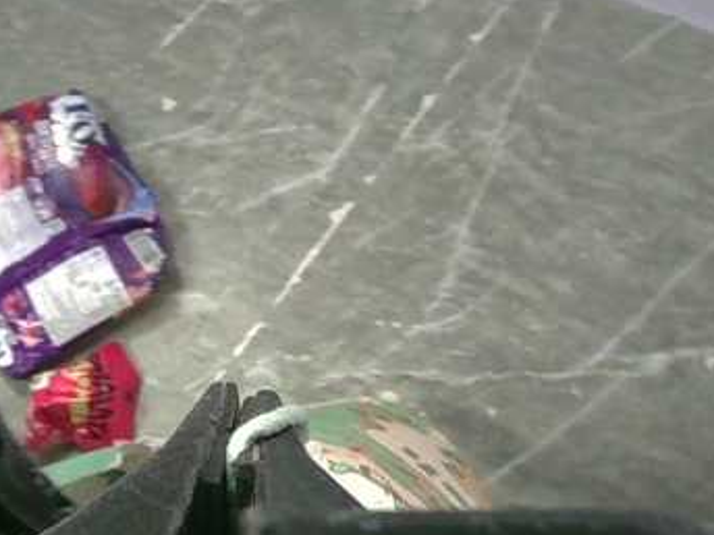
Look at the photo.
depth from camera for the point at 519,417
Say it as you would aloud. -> five hundred nineteen millimetres
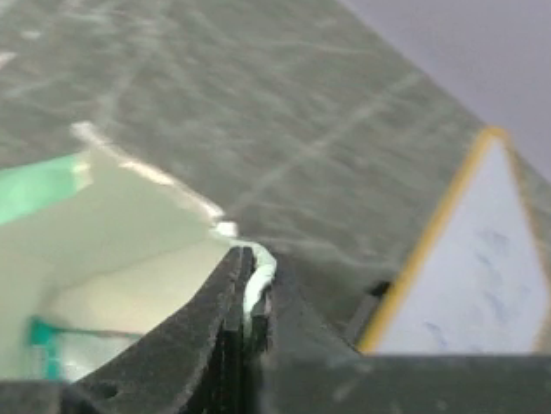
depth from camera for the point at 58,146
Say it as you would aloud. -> five hundred nine millimetres
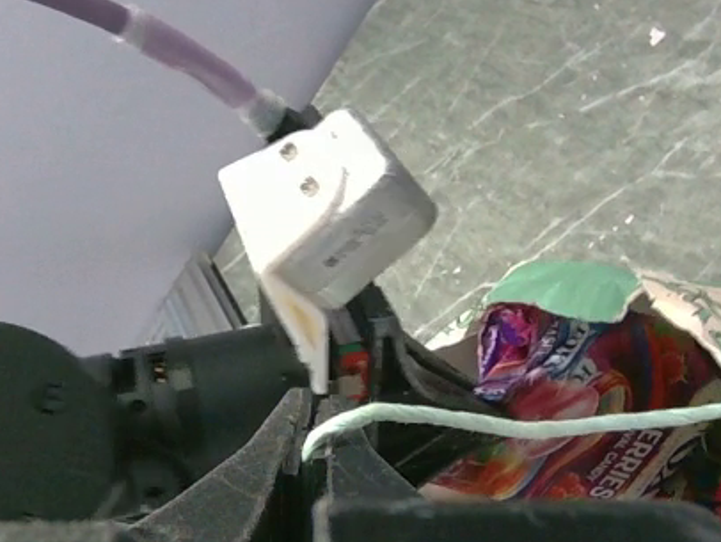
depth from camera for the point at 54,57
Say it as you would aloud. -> six hundred sixty-seven millimetres
